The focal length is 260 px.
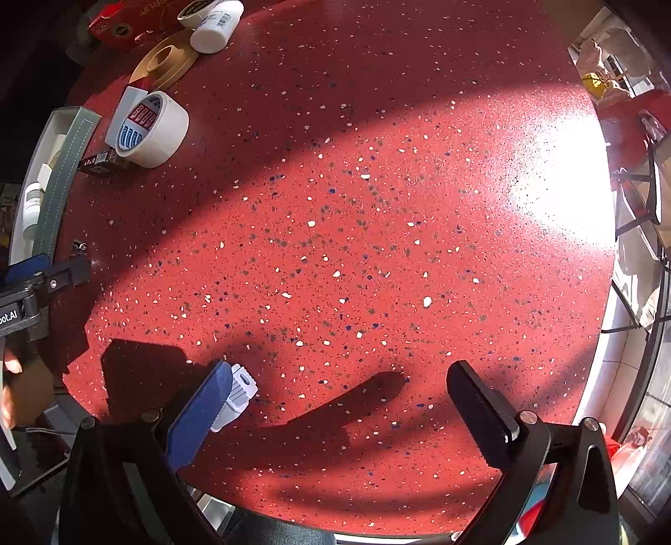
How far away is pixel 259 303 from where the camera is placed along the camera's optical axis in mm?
130

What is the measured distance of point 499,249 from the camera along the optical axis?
11.7cm

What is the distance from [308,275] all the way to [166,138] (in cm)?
12.7

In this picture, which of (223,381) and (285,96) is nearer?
(223,381)

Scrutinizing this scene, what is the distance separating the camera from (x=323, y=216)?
12.5cm

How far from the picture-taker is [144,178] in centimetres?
13.6

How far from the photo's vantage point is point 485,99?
0.374 ft

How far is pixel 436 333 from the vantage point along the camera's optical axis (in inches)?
4.82

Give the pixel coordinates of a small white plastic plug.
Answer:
[236,396]

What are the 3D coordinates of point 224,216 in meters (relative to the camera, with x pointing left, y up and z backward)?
(0.062, 0.039, -0.130)

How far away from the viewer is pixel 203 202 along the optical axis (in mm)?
131

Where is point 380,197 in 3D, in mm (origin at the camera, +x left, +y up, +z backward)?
(-21, 45, -123)

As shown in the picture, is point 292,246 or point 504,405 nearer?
point 504,405

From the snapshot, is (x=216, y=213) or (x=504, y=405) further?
(x=216, y=213)

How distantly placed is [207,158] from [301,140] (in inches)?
2.37

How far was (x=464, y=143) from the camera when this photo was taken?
11.7cm

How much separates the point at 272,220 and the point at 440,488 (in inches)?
7.82

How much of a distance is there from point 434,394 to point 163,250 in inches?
7.12
